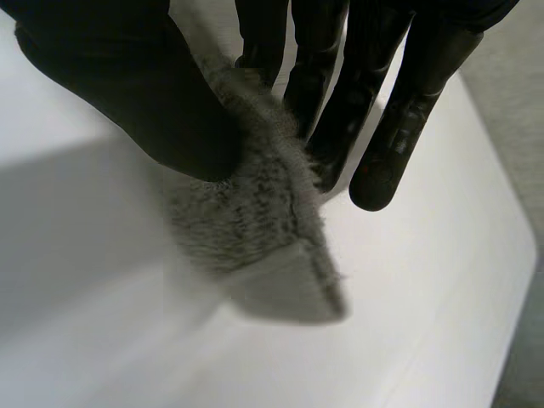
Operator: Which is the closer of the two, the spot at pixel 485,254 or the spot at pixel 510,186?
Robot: The spot at pixel 485,254.
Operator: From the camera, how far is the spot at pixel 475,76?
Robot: 0.589 m.
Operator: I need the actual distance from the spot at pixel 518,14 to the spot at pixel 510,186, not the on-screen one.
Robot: 0.283 m.
